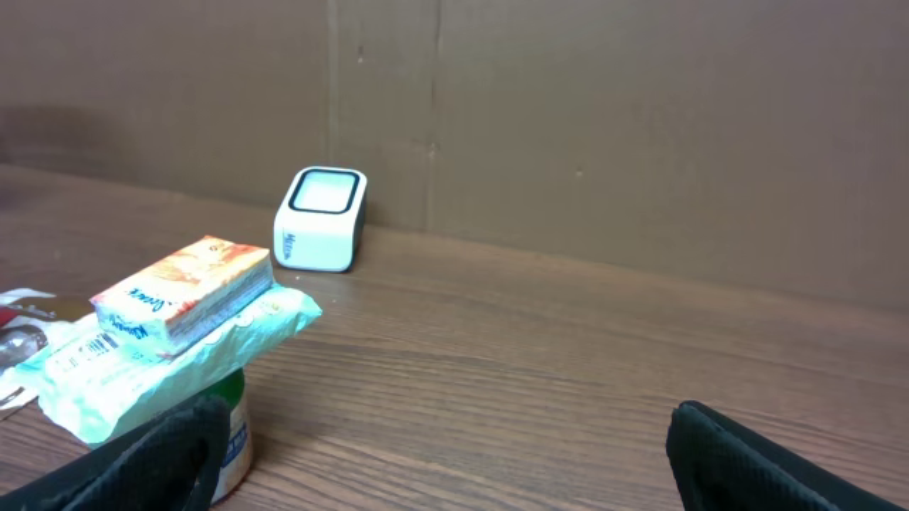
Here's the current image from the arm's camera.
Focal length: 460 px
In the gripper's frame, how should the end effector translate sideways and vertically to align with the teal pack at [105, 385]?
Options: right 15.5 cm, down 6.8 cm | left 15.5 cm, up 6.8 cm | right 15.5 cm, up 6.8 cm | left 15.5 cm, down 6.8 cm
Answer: left 15.5 cm, down 6.8 cm
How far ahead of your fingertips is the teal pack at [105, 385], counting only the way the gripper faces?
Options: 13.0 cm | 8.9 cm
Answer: 8.9 cm
